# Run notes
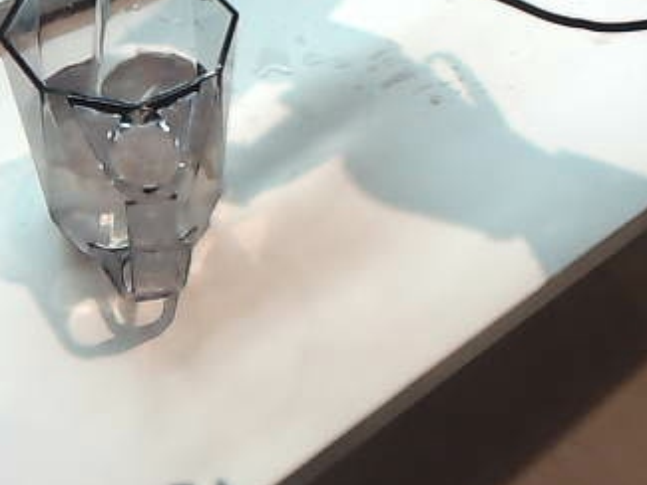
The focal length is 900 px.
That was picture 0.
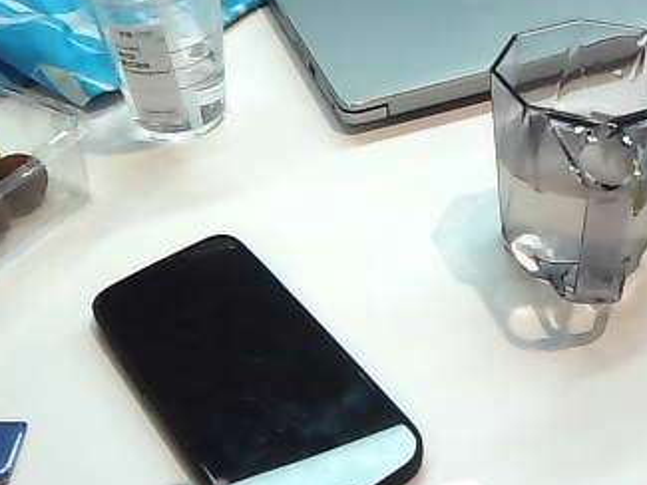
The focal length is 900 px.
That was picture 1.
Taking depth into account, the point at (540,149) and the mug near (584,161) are 22 mm apart.
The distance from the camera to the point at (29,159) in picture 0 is 391 mm.
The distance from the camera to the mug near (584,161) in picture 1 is 353 mm.
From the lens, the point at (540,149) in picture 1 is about 369 mm away.
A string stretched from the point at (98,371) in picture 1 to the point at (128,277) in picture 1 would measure 50 mm.
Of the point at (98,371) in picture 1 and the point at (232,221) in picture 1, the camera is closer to the point at (98,371) in picture 1.
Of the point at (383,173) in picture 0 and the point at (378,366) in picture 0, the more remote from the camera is the point at (383,173) in picture 0.
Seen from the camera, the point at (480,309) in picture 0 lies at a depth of 371 mm.
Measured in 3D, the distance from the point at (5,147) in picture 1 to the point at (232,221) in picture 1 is 166 mm.
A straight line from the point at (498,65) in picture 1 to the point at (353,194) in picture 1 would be 130 mm long.
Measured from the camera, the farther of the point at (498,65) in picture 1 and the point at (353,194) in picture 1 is the point at (353,194) in picture 1.
